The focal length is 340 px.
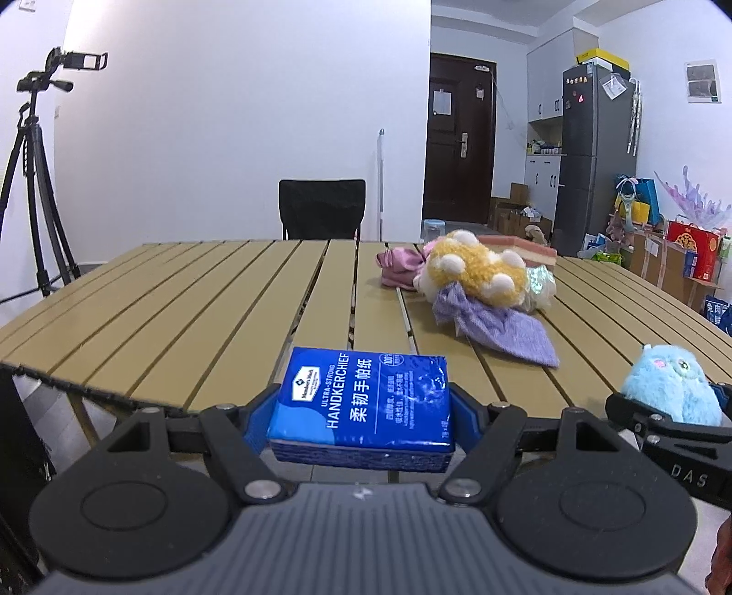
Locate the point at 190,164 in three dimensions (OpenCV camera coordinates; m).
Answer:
(-1.023, -0.834, 1.699)

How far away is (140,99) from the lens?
1505 mm

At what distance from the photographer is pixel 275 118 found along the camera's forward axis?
162.3 cm

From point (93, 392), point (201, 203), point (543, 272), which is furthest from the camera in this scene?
point (201, 203)

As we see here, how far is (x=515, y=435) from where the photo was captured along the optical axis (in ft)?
0.267

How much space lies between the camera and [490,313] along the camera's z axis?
1.044 ft

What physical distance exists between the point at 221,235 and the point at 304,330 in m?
1.779

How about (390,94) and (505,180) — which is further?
(505,180)

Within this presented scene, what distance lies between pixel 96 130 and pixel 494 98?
13.780 feet

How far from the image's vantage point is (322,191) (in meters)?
1.345

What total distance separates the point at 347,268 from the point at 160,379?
0.348 metres

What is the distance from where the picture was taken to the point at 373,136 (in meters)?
1.676

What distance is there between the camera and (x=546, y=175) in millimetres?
3296

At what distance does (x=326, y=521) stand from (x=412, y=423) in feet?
0.250

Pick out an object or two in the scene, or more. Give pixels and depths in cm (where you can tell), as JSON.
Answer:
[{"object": "blue handkerchief tissue pack", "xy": [366, 403], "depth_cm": 13.0}, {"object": "black chair", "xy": [323, 208], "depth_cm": 136.8}, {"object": "tripod", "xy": [35, 182]}, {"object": "slatted tan bench", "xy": [191, 320], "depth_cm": 34.9}]

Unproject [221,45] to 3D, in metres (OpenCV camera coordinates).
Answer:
(-0.826, -1.502, 1.419)

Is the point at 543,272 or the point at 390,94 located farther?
the point at 390,94

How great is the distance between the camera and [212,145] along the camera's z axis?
1665mm
